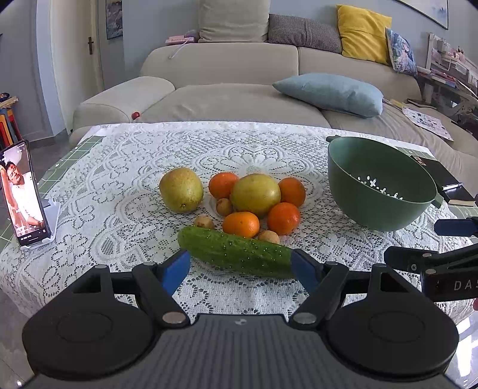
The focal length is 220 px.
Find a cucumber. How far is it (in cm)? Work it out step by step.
Location: (254, 257)
Endpoints: (232, 269), (240, 236)
Span in the image = √((240 - 232)² + (269 - 236)²) = 34 px
Physical span ≈ 3.6 cm
Distance = focal length × physical span / span in the image = 220 × 3.6 / 34 = 23.3 cm
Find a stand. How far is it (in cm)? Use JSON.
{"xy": [52, 208], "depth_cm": 30.5}
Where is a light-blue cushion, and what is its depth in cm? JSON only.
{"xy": [332, 92], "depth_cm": 72.7}
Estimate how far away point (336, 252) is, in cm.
26.5
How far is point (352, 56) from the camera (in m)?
1.07
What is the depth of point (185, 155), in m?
0.46
